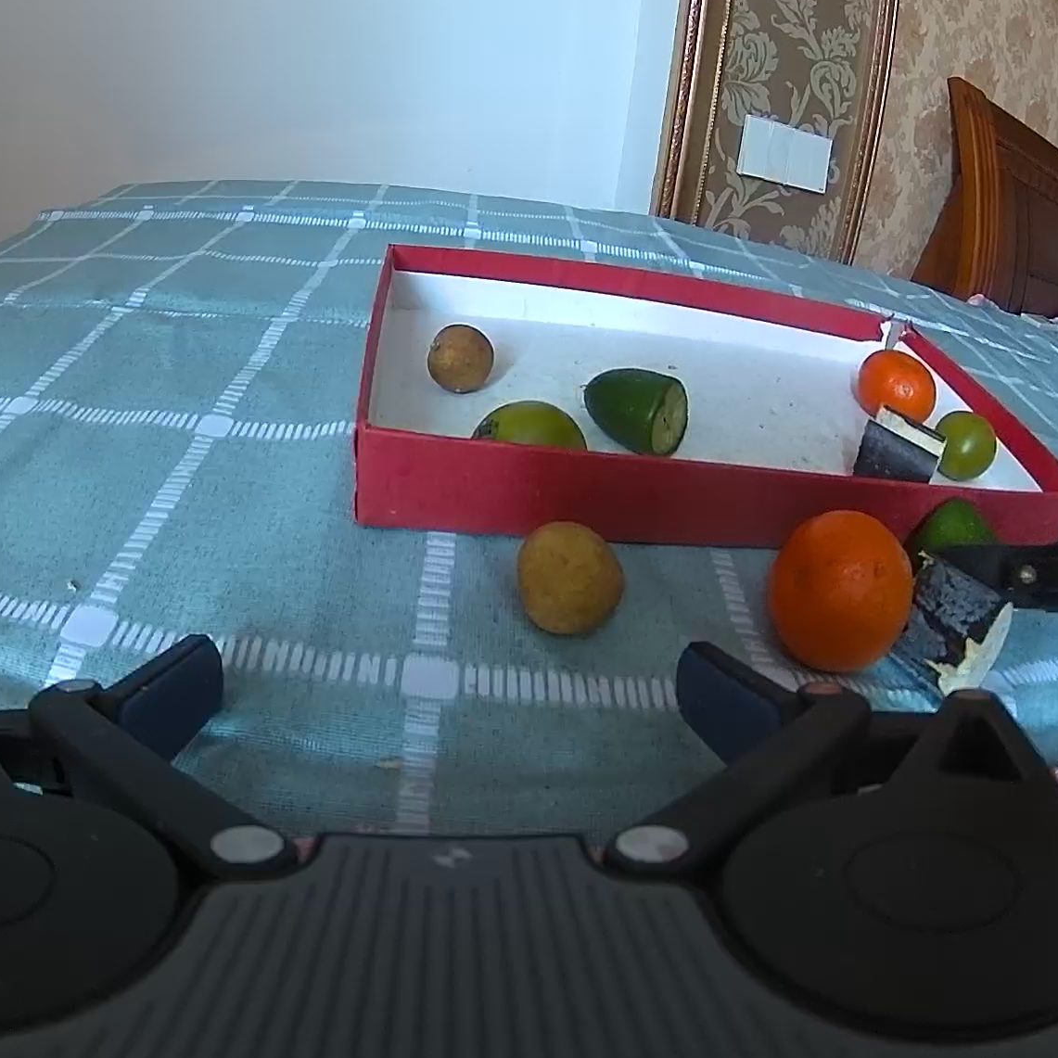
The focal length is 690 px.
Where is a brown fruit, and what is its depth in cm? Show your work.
Position in the image: (573, 576)
Opposite edges: (570, 522), (570, 636)
Apparent span = 636 − 522 = 114 px
Real span ≈ 2.8 cm
Distance = focal length × real span ÷ apparent span = 690 × 2.8 ÷ 114 = 16.9 cm
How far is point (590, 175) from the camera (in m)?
0.876
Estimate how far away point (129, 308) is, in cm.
32.8
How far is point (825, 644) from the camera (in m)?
0.154
